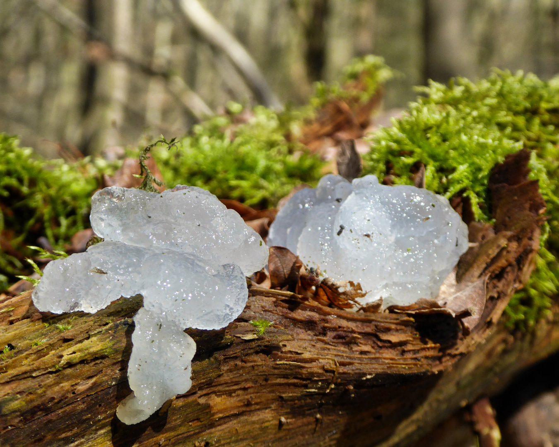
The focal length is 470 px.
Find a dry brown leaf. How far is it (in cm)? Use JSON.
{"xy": [463, 299], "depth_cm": 12.1}
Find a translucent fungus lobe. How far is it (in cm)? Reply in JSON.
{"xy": [166, 276], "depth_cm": 9.2}
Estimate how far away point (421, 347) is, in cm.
11.8
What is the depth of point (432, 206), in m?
0.120
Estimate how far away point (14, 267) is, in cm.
15.5
